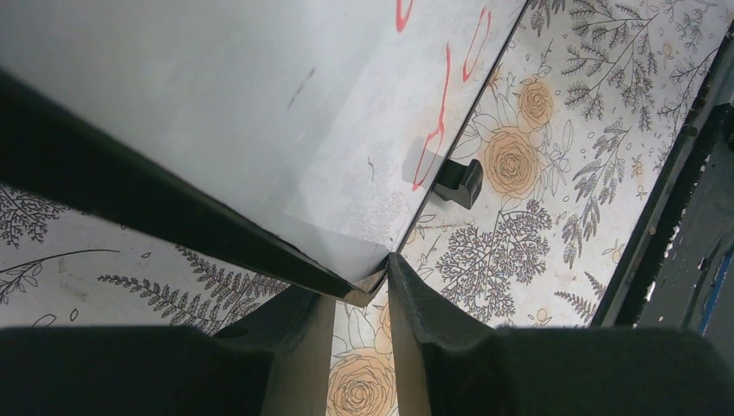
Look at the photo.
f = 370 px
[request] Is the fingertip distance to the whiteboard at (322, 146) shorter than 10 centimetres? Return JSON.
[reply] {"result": true}
